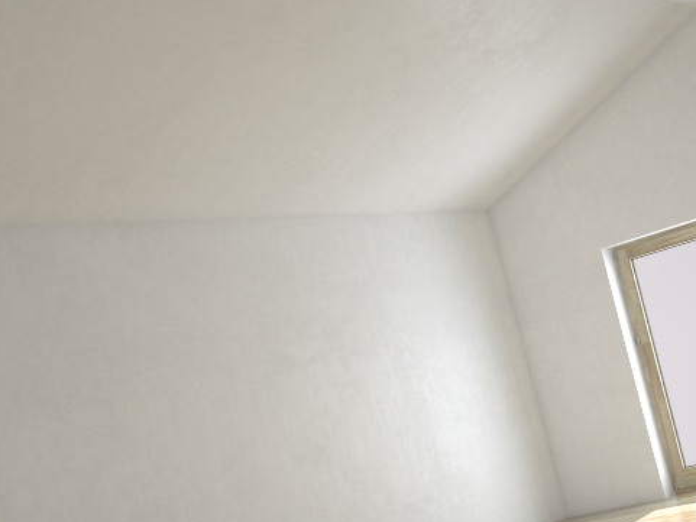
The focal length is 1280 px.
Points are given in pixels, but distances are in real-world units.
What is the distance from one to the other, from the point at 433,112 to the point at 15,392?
343 centimetres

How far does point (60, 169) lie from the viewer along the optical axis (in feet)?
24.2

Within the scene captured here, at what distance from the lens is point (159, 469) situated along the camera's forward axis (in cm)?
784

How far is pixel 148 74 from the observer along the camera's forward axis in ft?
23.1

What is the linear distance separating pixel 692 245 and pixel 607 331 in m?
1.02

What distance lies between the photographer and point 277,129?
26.9 feet

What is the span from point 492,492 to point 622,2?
3910 millimetres

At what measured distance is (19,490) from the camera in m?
7.13

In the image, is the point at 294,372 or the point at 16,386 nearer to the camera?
the point at 16,386

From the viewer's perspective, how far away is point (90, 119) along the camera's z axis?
7.12 meters

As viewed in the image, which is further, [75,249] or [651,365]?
[651,365]

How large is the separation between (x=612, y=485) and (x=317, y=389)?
3.05 meters

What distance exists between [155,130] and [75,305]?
112cm

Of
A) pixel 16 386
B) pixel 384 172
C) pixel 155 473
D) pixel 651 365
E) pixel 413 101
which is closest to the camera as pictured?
pixel 16 386

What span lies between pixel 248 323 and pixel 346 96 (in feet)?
5.36

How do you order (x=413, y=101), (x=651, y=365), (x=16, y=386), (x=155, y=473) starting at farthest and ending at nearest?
(x=651, y=365) > (x=413, y=101) > (x=155, y=473) > (x=16, y=386)

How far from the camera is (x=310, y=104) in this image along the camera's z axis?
814 centimetres

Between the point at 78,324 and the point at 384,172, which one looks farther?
the point at 384,172

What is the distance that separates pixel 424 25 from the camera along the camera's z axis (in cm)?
801

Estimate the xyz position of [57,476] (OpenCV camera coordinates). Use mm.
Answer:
(-1571, 1187, 7318)

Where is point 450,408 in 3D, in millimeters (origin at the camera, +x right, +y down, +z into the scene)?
(791, 1150, 10084)

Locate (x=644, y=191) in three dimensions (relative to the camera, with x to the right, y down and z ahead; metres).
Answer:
(2.37, -0.58, 10.28)

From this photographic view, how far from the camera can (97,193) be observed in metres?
7.77
